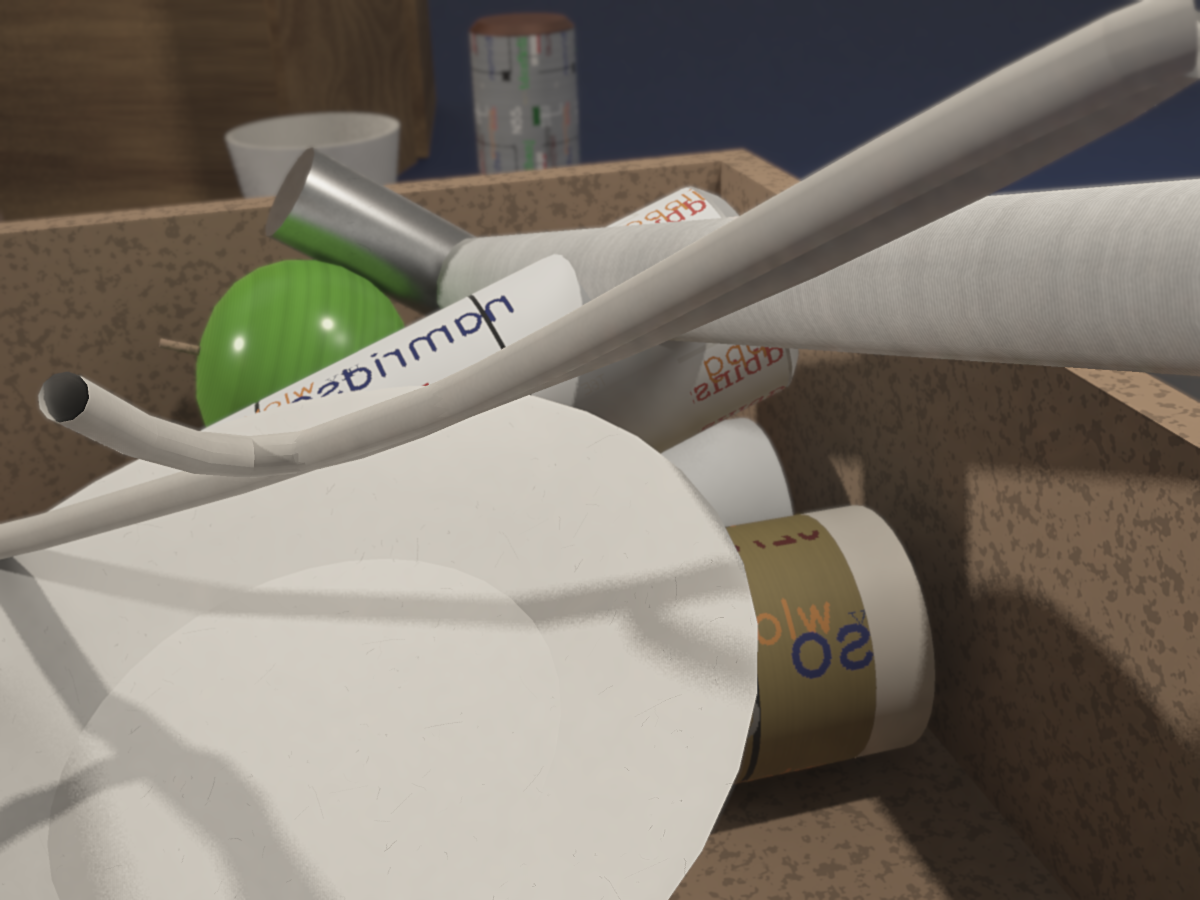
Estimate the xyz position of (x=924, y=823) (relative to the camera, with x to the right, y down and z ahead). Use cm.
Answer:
(7.8, 8.9, 31.9)

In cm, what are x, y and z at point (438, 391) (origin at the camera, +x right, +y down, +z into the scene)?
(-2.3, -0.8, 19.1)

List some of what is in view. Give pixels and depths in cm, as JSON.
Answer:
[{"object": "hammer", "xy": [890, 299], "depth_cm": 20.3}]

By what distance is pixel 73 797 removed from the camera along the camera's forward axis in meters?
0.23

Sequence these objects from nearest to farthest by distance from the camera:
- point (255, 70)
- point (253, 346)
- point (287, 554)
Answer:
point (287, 554), point (253, 346), point (255, 70)

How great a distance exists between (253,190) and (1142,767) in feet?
1.73

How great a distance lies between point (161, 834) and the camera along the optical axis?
0.23 meters

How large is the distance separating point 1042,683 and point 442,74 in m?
1.15

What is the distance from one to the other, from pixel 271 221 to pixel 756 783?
0.641ft

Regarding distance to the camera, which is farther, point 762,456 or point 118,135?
point 118,135

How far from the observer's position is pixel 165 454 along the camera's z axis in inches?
7.70

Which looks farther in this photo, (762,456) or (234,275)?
(234,275)

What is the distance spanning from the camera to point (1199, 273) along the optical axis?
6.07 inches

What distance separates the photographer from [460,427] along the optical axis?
276 mm

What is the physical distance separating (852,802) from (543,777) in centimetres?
13.3

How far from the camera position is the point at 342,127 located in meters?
0.72

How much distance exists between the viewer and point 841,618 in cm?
30.7

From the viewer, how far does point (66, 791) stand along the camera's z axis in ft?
0.78
